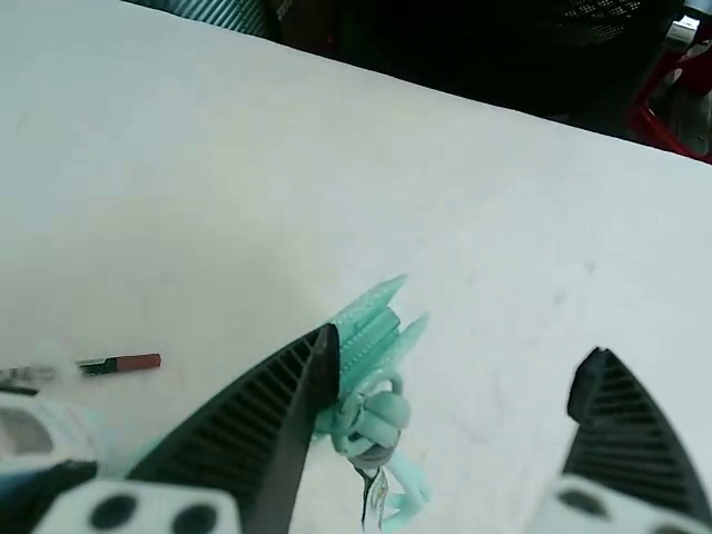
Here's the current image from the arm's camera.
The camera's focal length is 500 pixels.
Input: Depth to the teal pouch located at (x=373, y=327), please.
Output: Seen from the camera, the teal pouch located at (x=373, y=327) lies at a depth of 16.1 cm.
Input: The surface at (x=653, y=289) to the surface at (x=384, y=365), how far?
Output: Straight-line distance, the surface at (x=653, y=289) to the surface at (x=384, y=365): 26.3 cm.
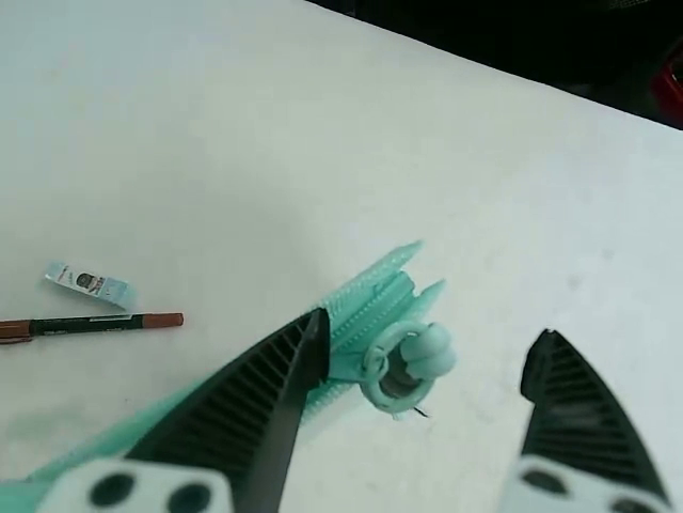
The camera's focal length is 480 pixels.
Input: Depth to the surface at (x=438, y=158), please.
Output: Seen from the camera, the surface at (x=438, y=158) lies at a depth of 32.9 cm.
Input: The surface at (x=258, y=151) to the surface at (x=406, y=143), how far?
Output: Straight-line distance, the surface at (x=258, y=151) to the surface at (x=406, y=143): 10.1 cm.
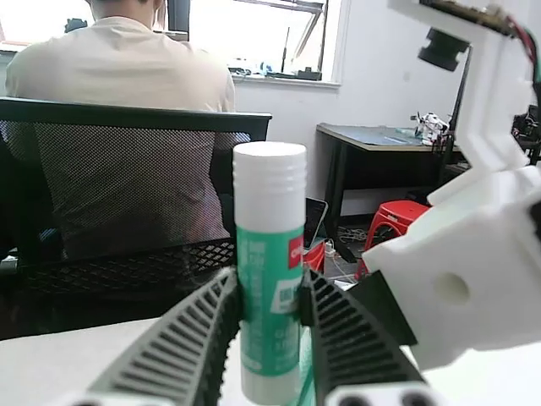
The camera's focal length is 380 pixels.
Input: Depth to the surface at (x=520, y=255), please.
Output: Seen from the camera, the surface at (x=520, y=255) lies at a depth of 11.1 cm.
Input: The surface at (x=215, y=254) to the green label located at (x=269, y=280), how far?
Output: Straight-line distance, the surface at (x=215, y=254) to the green label located at (x=269, y=280): 65.1 cm.
